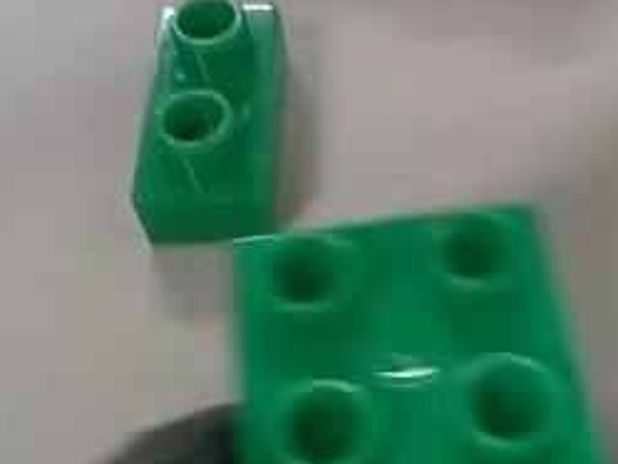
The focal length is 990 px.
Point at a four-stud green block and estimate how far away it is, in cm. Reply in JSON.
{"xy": [410, 378], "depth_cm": 8.8}
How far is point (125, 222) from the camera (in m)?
0.119
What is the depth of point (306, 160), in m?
0.123
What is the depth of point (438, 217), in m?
0.095
